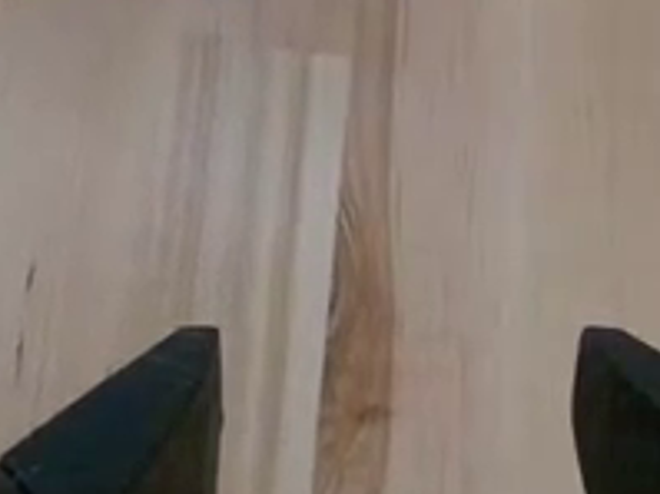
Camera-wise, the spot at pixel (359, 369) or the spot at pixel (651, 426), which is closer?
the spot at pixel (651, 426)

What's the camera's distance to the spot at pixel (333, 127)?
25.0 cm

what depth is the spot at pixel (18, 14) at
24.5 cm

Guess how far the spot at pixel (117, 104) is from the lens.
24.3 cm

